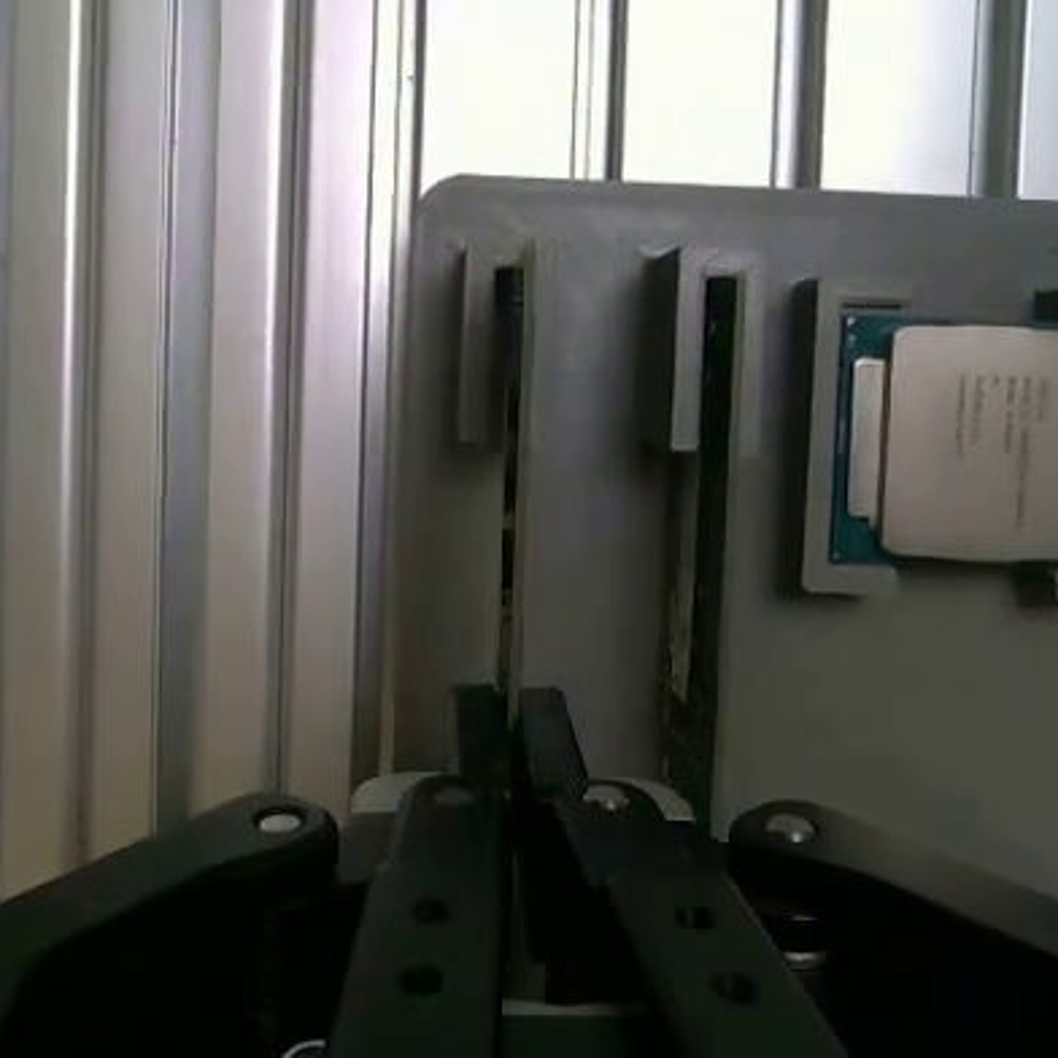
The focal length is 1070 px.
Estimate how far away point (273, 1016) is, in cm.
10.1
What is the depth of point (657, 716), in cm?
20.3
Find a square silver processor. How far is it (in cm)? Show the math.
Pixel: (989, 430)
Endpoints: (981, 558), (994, 327)
Span in pixels = sqrt((994 - 981)**2 + (558 - 327)**2) = 231 px
Real span ~ 4.1 cm
Distance from the camera = focal length * real span / span in pixels = 1070 * 4.1 / 231 = 19.0 cm
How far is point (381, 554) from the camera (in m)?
0.210
